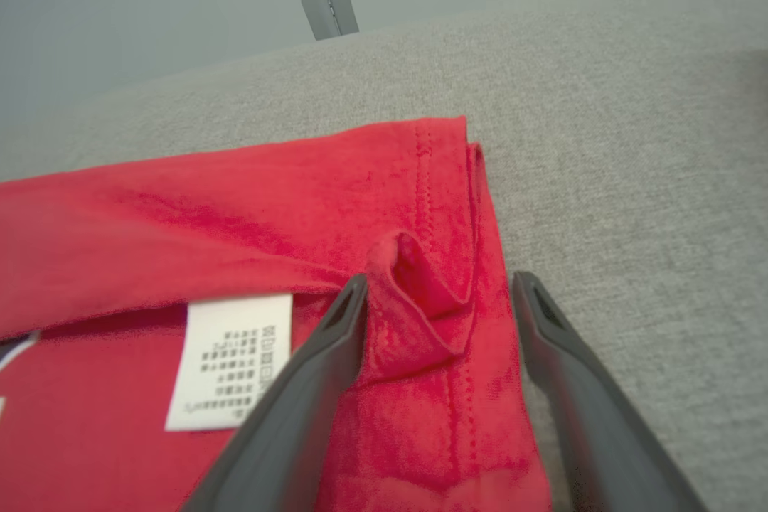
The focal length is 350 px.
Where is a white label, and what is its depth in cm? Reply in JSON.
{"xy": [230, 360], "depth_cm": 8.8}
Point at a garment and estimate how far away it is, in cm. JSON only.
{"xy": [222, 214], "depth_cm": 11.8}
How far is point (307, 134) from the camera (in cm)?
16.4
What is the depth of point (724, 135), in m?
0.12
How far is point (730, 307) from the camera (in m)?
0.08
